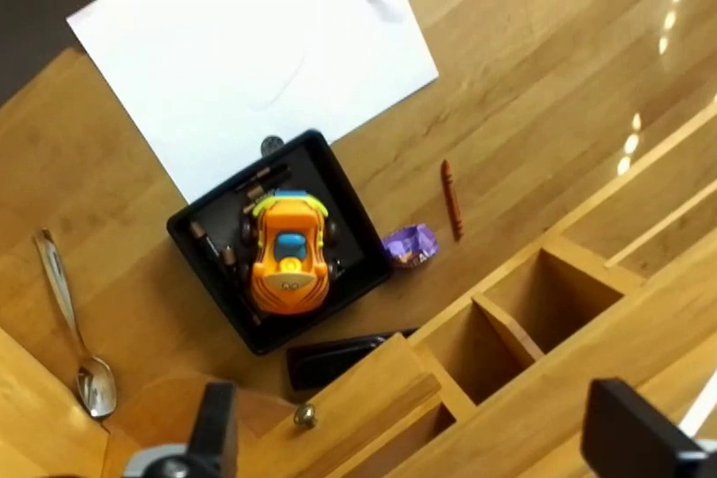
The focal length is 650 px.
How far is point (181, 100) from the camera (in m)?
0.614
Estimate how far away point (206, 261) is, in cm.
65.0
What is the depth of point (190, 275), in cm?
68.0
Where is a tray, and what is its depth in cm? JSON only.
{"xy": [356, 225], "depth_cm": 66.8}
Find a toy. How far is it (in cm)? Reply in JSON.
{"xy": [289, 266], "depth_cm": 62.3}
